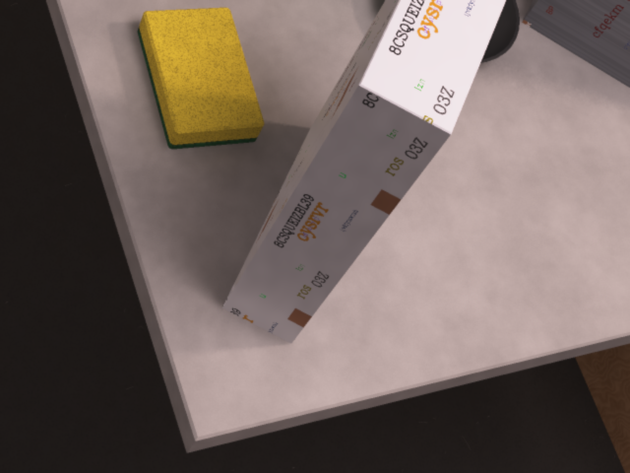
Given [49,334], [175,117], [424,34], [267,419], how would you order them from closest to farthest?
[424,34]
[267,419]
[175,117]
[49,334]

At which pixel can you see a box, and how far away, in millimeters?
(362, 155), 769 millimeters

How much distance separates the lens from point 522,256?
1.079 m

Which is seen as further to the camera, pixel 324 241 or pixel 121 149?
pixel 121 149

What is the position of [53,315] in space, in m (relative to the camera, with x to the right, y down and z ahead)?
(-0.383, 0.116, 1.940)

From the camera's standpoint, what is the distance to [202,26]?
3.448 feet

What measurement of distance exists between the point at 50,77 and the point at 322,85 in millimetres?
1124

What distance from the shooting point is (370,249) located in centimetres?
103.6

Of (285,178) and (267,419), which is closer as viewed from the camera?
(267,419)

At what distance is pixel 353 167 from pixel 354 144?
2.1 centimetres

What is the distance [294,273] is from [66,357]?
108.7cm

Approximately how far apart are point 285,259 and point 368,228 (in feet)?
0.279

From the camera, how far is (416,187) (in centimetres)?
107.8

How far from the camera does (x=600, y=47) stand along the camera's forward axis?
1.181 m

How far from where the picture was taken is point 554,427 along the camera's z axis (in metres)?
2.120

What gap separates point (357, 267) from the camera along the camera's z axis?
1025 millimetres

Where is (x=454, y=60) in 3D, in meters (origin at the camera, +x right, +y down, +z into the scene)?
(0.079, -0.100, 0.751)

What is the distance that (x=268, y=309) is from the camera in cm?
94.9
